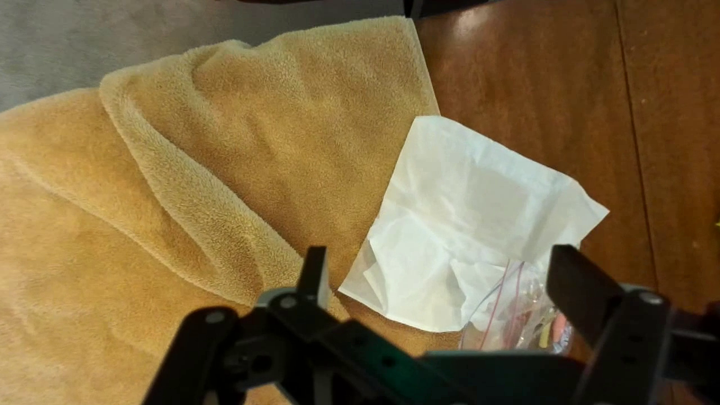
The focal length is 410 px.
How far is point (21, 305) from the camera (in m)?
0.45
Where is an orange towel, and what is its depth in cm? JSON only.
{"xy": [315, 141], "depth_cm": 40.5}
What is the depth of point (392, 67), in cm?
38.7
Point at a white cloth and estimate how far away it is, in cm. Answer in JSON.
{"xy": [450, 219], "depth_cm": 39.6}
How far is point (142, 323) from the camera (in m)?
0.44
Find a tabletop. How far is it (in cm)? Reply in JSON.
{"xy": [534, 73], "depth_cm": 38.5}
